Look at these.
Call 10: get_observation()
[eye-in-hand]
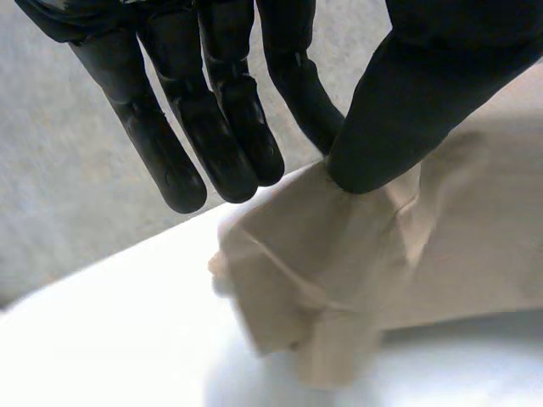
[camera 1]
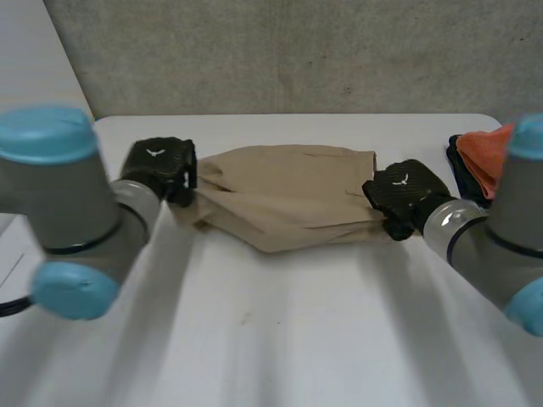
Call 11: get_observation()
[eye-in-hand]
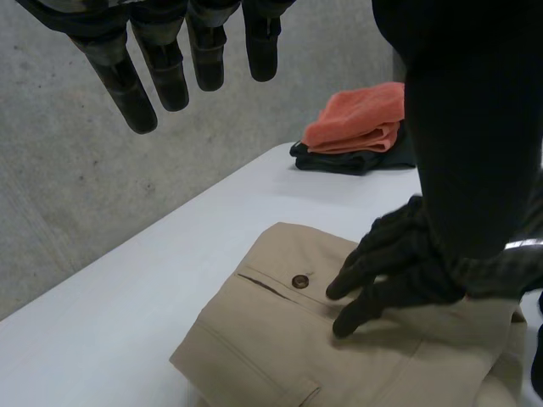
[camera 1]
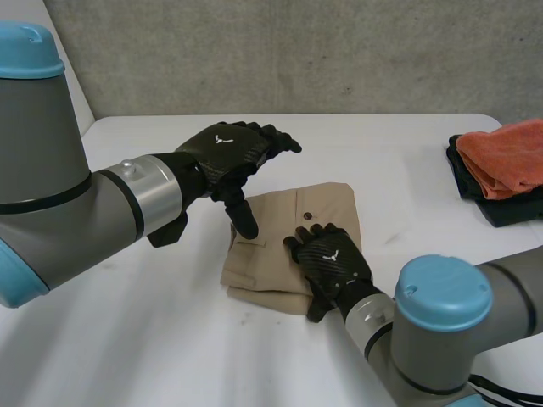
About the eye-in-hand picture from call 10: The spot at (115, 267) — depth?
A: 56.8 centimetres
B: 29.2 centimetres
A
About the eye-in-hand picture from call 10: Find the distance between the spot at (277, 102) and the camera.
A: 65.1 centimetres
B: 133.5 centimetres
A
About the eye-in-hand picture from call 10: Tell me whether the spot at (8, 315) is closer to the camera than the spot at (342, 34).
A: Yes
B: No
A
